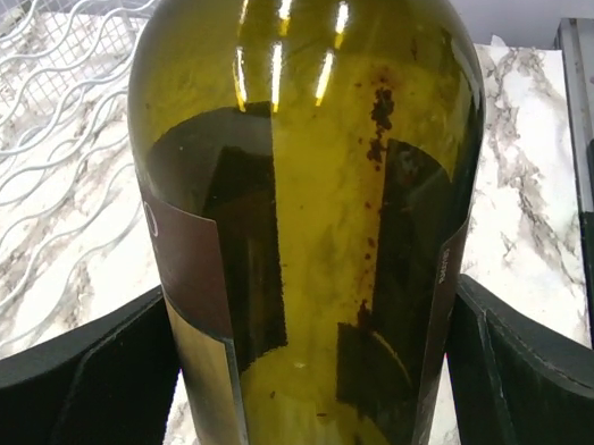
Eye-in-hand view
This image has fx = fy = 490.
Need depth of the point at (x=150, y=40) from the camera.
The depth is 3 inches.
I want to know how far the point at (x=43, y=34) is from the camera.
27 inches.
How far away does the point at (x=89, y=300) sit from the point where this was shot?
It's about 16 inches away.
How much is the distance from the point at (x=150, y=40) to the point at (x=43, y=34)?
The distance is about 27 inches.
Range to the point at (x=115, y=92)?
I'd estimate 23 inches.
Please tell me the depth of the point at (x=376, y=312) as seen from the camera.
I'd say 4 inches.
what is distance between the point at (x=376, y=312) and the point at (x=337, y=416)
Estimated: 1 inch.
